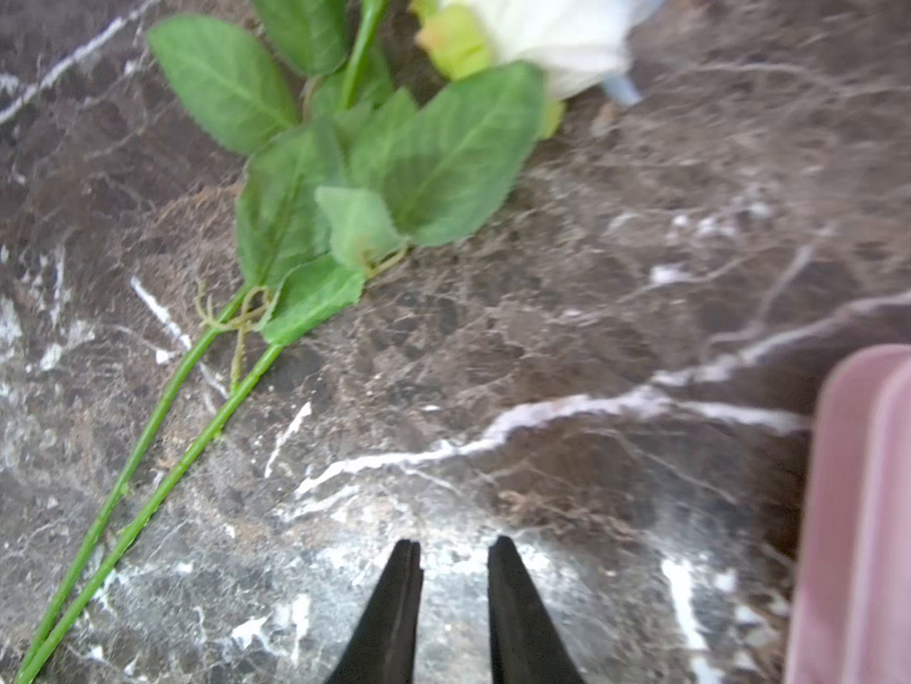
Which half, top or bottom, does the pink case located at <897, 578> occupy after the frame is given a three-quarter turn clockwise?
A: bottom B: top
B
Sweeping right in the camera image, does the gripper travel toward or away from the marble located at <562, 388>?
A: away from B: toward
B
